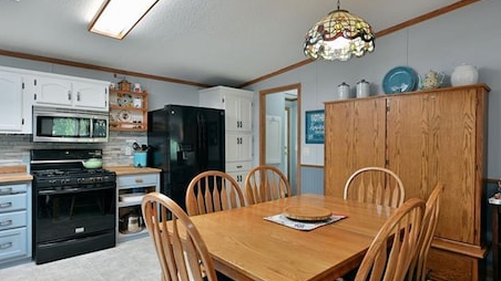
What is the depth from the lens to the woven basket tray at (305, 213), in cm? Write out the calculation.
Edges: (284, 214), (332, 214)
True span across the view ≈ 28.7 cm
Span in the image = 332 - 284 = 48 px
Focal length ≈ 290 px
Depth = focal length * true span / span in the image = 290 * 28.7 / 48 = 173.4 cm
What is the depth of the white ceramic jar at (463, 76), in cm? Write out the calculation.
Edges: (450, 76), (479, 76)
True span across the view ≈ 26.2 cm
Span in the image = 479 - 450 = 29 px
Depth = focal length * true span / span in the image = 290 * 26.2 / 29 = 262.0 cm
